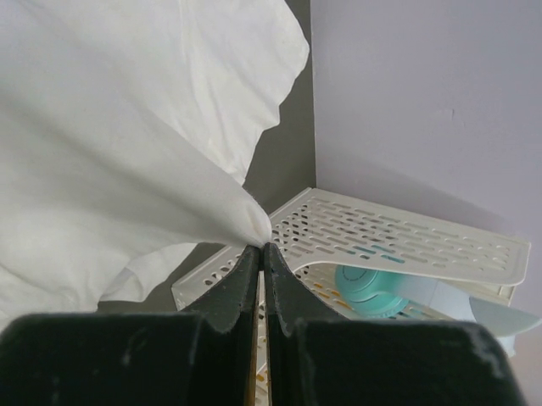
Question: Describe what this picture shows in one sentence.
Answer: A dark gripper pinches a piece of white cloth beside a pale slotted rack that has a teal and white object in it, next to a plain light wall or panel.

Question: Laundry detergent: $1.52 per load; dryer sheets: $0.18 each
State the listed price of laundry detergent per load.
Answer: $1.52 per load

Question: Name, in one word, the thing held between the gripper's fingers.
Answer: Cloth

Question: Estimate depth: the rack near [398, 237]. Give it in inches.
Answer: 14.8

